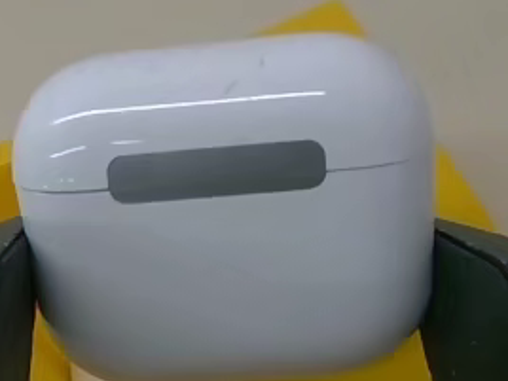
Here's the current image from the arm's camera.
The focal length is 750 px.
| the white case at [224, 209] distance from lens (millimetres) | 84 |
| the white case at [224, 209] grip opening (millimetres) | 47 |
